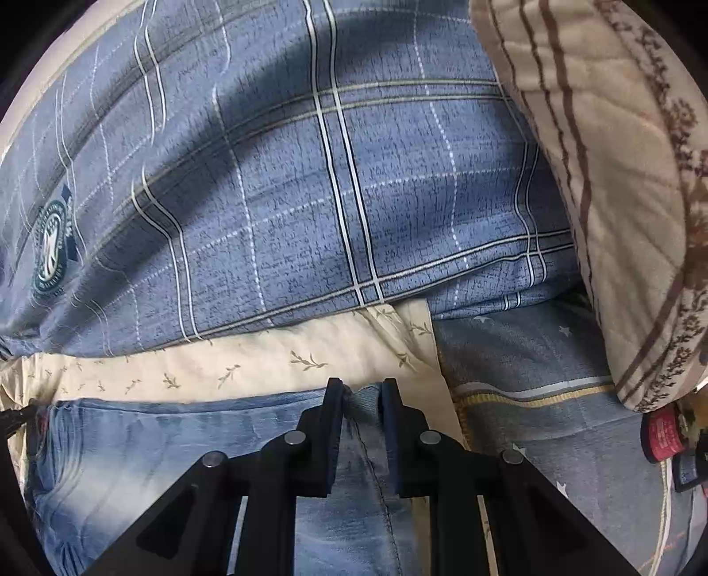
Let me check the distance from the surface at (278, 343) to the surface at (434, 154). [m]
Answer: Approximately 0.18 m.
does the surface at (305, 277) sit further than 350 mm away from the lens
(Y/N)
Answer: N
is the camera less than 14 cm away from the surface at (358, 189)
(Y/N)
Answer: N
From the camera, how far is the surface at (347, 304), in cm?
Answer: Looks like 21 cm.
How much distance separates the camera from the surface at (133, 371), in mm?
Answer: About 217 mm.
